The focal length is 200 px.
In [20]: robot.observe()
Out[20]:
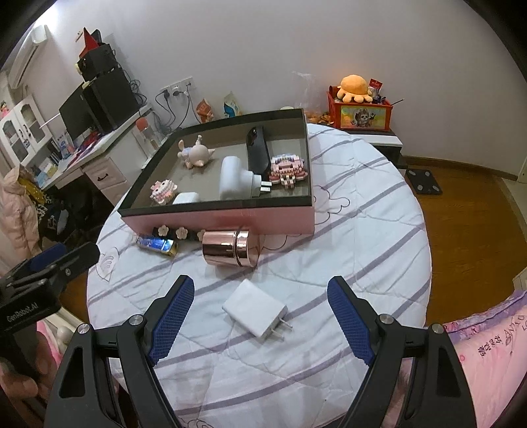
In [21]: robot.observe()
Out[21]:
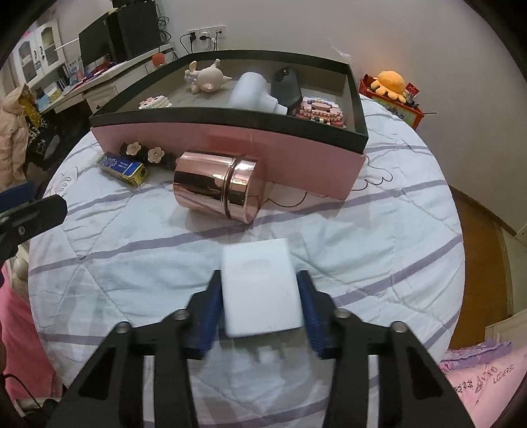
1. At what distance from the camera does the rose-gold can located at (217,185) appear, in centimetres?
11.4
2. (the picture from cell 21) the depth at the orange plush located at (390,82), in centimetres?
60.5
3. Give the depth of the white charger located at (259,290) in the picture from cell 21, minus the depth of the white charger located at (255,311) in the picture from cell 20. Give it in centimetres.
-7.3
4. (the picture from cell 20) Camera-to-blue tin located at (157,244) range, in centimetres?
25.6
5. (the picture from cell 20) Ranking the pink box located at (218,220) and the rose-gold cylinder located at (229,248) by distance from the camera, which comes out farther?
pink box
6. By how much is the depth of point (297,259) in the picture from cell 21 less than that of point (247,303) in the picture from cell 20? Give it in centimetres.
5.3
